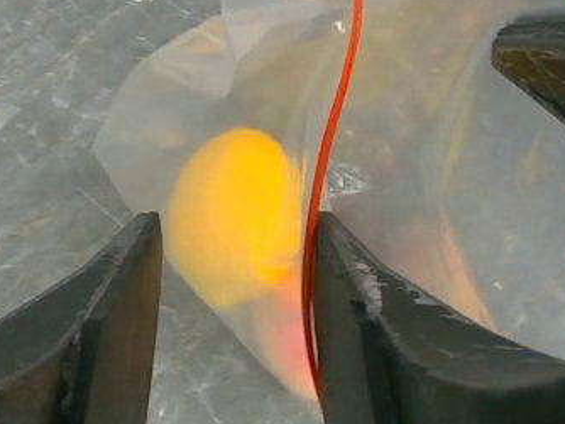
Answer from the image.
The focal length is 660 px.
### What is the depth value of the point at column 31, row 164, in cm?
40.4

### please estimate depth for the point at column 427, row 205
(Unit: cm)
43.9

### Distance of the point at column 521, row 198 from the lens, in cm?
45.1

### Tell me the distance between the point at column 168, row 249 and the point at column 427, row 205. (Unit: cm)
17.0

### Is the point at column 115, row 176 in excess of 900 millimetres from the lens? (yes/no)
No.

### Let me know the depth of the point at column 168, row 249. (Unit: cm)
40.6

